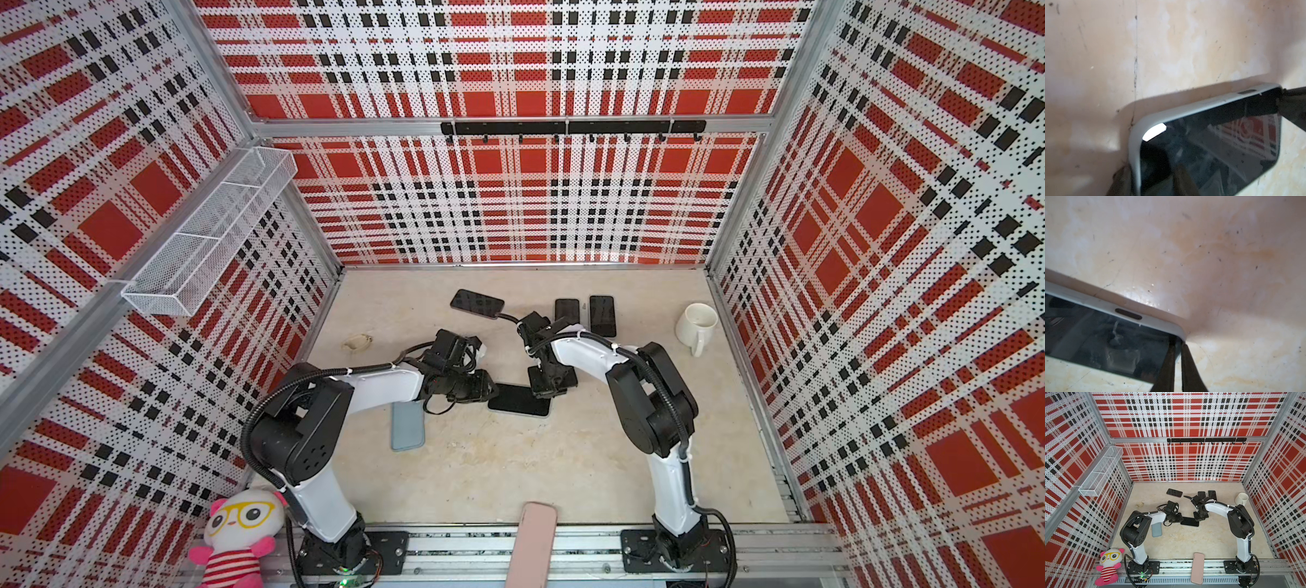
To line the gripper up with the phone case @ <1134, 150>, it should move 8 millimetres to the left and 16 millimetres up.
